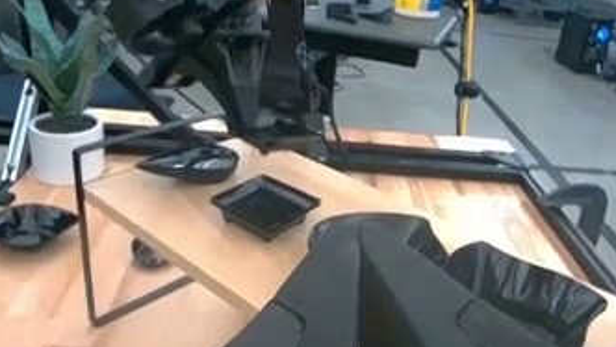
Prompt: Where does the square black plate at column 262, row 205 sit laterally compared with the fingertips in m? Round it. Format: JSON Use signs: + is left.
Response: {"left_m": 0.04}

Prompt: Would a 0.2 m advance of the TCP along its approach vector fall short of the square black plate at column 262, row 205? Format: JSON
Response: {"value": true}

